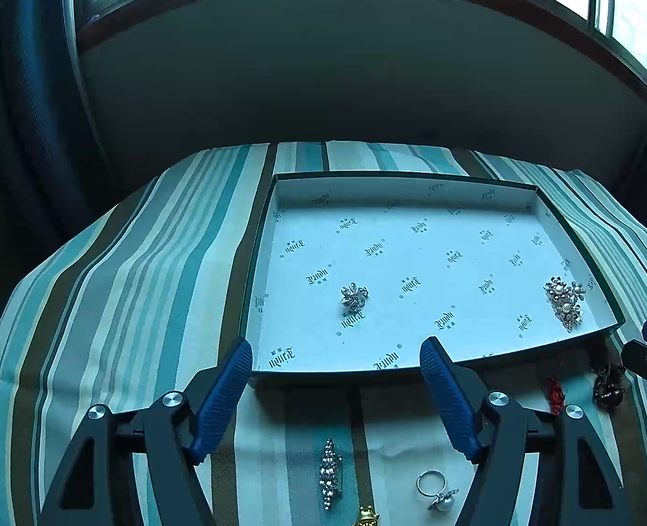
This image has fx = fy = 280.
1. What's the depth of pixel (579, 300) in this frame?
20.3 centimetres
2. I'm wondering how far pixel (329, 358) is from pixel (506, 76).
78.4 centimetres
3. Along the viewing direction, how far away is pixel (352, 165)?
38.1 centimetres
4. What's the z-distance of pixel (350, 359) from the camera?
18.6 centimetres
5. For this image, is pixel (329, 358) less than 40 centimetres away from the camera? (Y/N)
Y
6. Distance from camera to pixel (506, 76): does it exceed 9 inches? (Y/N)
Y
